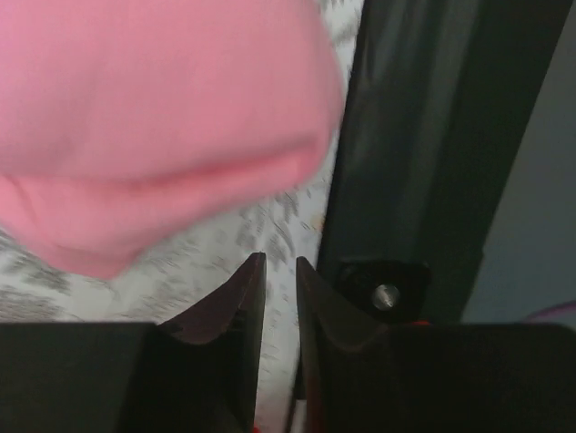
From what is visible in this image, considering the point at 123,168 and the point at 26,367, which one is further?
the point at 123,168

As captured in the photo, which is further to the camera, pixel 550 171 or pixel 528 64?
pixel 550 171

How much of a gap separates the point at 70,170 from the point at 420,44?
18.5 centimetres

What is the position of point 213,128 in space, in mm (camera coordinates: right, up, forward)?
(-32, 38, 153)

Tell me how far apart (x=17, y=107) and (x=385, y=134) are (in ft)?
0.580

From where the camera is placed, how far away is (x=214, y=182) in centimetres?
16.0

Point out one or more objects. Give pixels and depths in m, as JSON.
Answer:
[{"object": "table", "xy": [279, 230], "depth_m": 0.219}]

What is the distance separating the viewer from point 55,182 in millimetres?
138

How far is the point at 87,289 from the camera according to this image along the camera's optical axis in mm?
206

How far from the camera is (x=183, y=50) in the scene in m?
0.141

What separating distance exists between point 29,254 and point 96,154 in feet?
0.315

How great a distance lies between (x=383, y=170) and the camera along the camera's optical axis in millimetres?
219

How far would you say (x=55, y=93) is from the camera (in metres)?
0.127

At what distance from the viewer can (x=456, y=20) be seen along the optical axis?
19.5cm

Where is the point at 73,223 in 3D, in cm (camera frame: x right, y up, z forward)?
(-8.7, -0.3, 14.2)

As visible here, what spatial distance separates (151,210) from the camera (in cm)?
15.4

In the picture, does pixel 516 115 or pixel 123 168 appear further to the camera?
pixel 516 115

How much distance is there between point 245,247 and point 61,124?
0.118m
